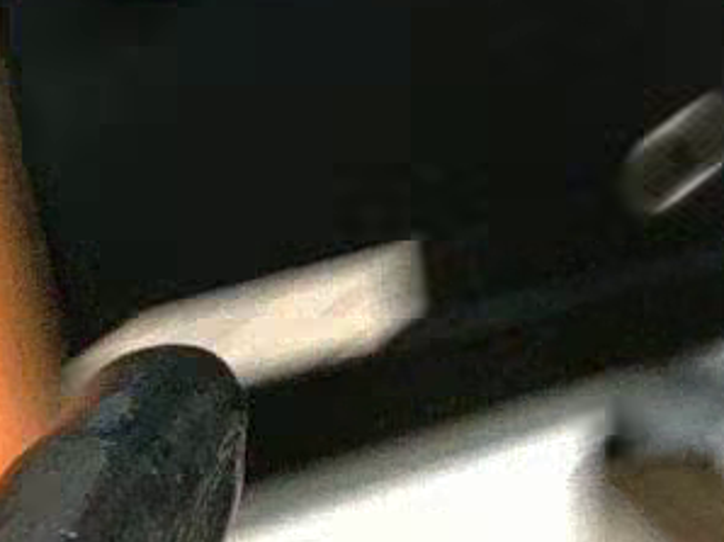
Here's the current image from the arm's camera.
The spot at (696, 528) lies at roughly 12.5 inches from the camera.
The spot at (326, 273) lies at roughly 9.9 inches from the camera.
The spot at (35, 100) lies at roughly 8.6 inches from the camera.
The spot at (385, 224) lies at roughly 9.9 inches from the camera.
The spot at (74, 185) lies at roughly 8.9 inches from the camera.
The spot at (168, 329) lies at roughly 9.5 inches from the camera.
